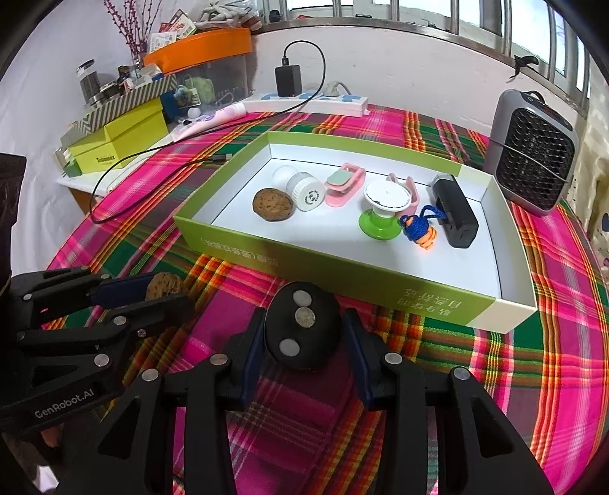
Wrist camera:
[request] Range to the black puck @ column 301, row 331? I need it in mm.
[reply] around 108 millimeters
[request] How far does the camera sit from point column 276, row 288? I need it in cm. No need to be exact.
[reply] around 14 centimeters
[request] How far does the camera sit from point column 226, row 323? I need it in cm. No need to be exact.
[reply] around 13 centimeters
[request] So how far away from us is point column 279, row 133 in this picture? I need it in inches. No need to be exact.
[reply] around 9 inches
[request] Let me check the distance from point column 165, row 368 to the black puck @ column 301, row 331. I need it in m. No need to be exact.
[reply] around 0.09 meters
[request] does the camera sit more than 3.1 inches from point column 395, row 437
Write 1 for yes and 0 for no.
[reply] 0
